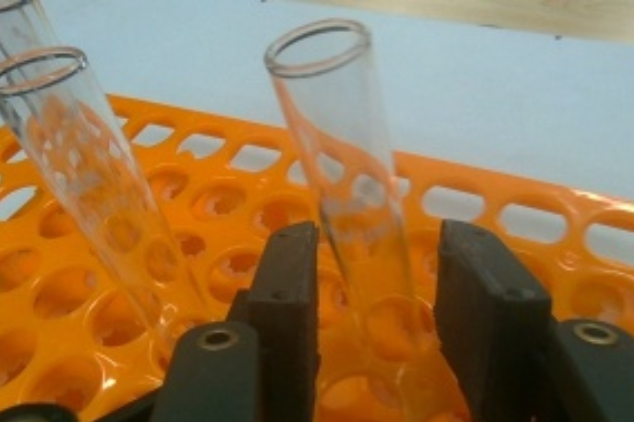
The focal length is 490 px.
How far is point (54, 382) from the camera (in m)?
0.116
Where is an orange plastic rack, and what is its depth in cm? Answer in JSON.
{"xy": [7, 331], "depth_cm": 12.7}
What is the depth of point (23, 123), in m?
0.072
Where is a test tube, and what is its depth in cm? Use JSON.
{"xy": [52, 106], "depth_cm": 7.1}
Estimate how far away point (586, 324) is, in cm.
7.5
